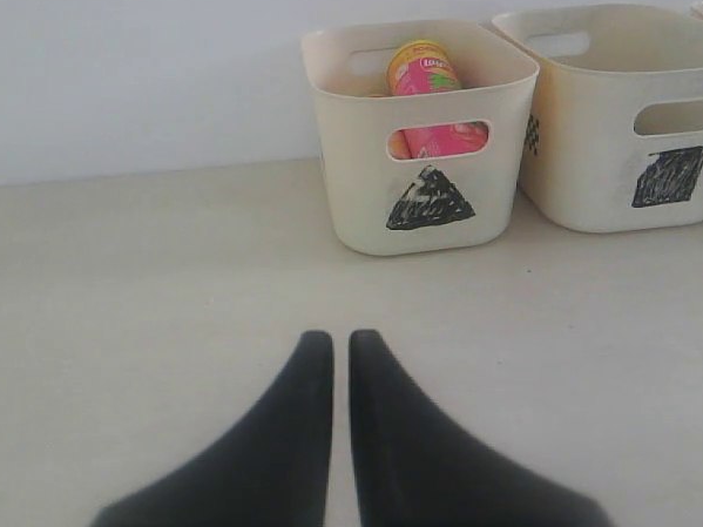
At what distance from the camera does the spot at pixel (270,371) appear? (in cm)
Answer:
About 39.3 cm
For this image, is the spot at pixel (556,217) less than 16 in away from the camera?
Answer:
Nope
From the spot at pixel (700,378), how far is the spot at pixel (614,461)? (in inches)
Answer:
About 3.7 in
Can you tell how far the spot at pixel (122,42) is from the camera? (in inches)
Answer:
About 23.5 in
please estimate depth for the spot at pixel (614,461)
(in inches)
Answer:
About 12.6 in
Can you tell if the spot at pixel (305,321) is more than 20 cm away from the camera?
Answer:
Yep
